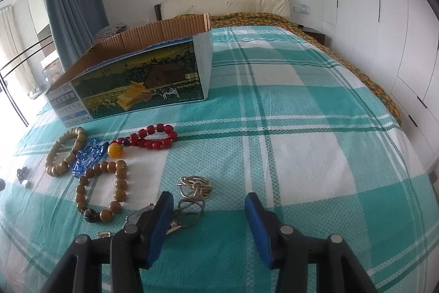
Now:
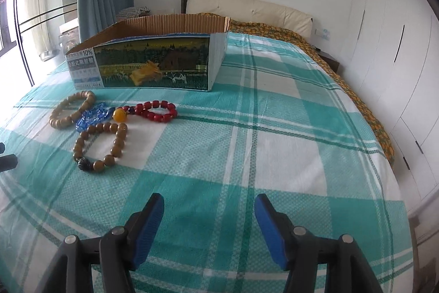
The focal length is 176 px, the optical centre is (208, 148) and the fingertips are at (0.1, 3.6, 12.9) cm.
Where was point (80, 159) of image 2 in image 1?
[84, 211]
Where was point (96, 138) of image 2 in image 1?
[96, 182]
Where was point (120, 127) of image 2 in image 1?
[118, 165]
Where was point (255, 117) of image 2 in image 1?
[264, 119]
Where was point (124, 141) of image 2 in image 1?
[126, 180]
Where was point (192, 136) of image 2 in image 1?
[200, 159]
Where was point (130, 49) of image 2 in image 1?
[109, 73]
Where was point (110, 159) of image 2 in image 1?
[116, 206]
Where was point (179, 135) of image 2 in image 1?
[185, 160]
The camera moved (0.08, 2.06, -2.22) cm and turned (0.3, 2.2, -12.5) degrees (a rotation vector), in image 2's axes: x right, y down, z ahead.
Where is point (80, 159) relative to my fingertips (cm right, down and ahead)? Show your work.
Match in image 1: (84, 211)
Lens distortion: too large to triangulate
Depth by eye ≈ 13.9 cm
Right of the camera ≈ -12.6 cm
Down from the camera ≈ 1.1 cm
From the fingertips = (right, down, depth) - fingertips = (-12.6, 1.1, 13.9) - (0.1, 3.6, 12.9) = (-12.7, -2.5, 1.0) cm
Between the fingers? no
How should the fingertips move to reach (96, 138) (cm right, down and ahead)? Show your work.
Match in image 1: (96, 182)
Lens distortion: too large to triangulate
Depth by eye ≈ 17.4 cm
Right of the camera ≈ -12.9 cm
Down from the camera ≈ -1.2 cm
From the fingertips = (right, down, depth) - fingertips = (-12.9, -1.2, 17.4) - (0.1, 3.6, 12.9) = (-13.0, -4.8, 4.5) cm
Between the fingers? no
